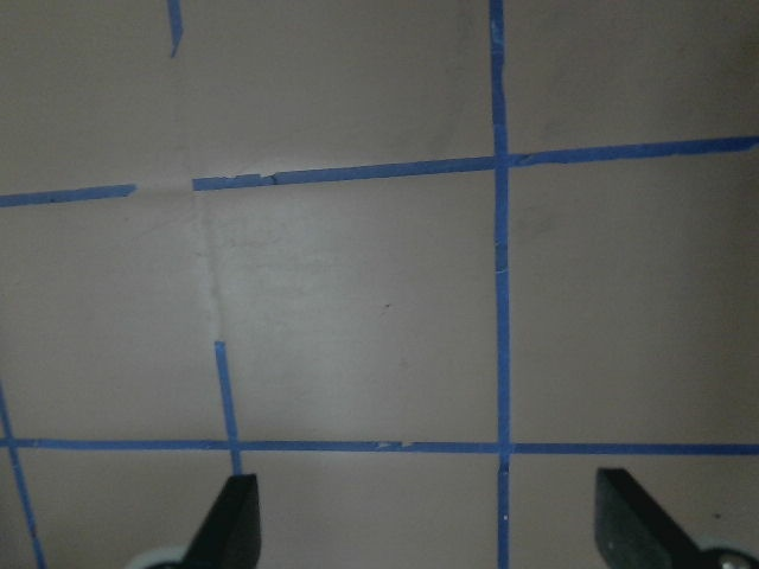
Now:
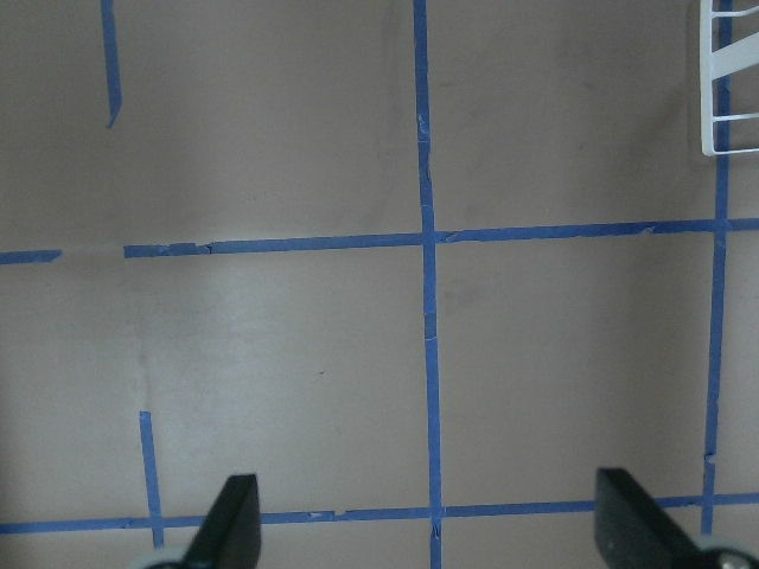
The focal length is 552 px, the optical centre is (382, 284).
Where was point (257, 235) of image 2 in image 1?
[321, 163]
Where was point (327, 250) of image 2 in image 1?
[393, 178]
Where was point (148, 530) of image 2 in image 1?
[227, 452]
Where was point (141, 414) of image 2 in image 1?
[216, 344]
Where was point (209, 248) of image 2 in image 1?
[274, 179]
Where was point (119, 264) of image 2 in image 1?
[188, 198]
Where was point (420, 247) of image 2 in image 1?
[492, 171]
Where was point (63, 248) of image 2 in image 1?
[136, 182]
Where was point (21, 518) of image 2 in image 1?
[112, 436]
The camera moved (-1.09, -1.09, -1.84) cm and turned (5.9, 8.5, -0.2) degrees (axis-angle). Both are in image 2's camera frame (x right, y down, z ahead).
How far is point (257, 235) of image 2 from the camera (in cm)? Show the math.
In image 1: (321, 163)
Lens distortion: small
Corrected for the turn = (321, 163) rotated by (-5.9, -8.5, 0.2) degrees = (238, 219)
Disparity in x = 238 - 257 = -19 px
Pixels from centre = 238 - 382 = -144 px
Depth = (focal length · move right - pixels from centre · move ahead) / disparity = (552 · (-1.09) - (-144) · (-1.84)) / (-19) = (-601.68 - 264.96) / (-19) = -866.64 / (-19) = 45.6 cm
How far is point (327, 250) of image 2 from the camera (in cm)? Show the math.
In image 1: (393, 178)
Lens distortion: small
Corrected for the turn = (393, 178) rotated by (-5.9, -8.5, 0.2) degrees = (311, 235)
Disparity in x = 311 - 327 = -16 px
Pixels from centre = 311 - 382 = -71 px
Depth = (focal length · move right - pixels from centre · move ahead) / disparity = (552 · (-1.09) - (-71) · (-1.84)) / (-16) = (-601.68 - 130.64) / (-16) = -732.32 / (-16) = 45.8 cm
